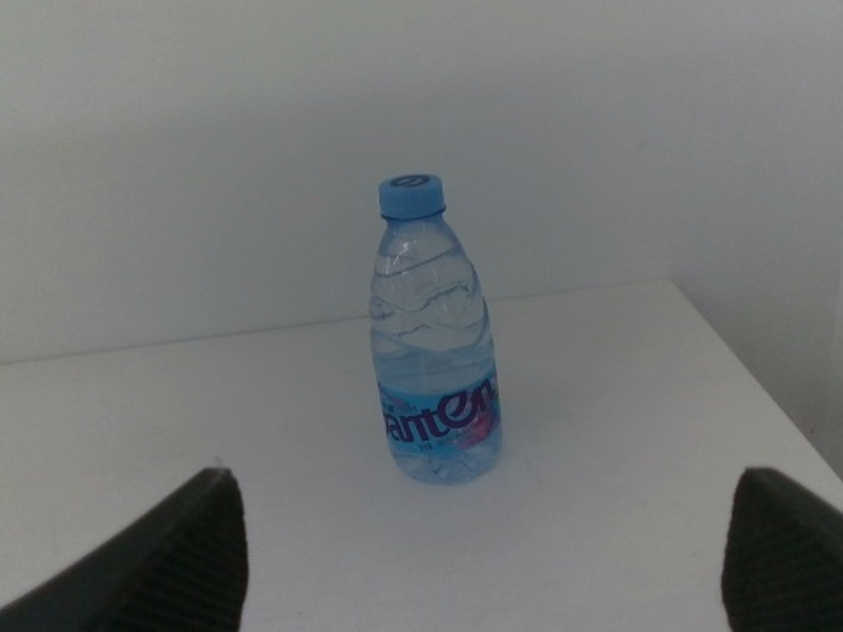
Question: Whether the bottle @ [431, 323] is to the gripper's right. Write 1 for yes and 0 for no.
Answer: 0

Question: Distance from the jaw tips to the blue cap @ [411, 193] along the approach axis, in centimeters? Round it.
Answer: Looks like 27cm.

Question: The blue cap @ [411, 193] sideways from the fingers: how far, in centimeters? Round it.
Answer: Estimate: 2cm to the left.

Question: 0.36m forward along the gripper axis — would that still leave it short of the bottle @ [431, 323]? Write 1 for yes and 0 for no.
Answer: 0

